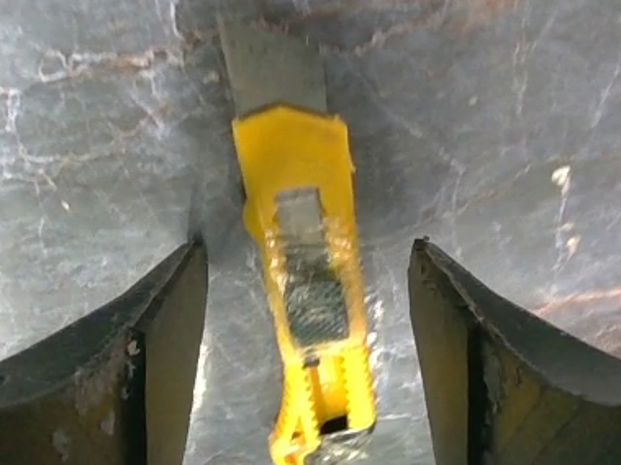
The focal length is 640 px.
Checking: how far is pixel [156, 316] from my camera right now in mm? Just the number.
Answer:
103
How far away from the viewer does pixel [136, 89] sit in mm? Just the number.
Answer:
123
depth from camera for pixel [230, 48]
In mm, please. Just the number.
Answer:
120
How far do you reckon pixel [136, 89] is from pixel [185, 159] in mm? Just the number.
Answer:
19
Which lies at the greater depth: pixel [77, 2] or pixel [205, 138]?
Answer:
pixel [205, 138]
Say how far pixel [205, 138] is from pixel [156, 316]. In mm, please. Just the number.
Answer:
44
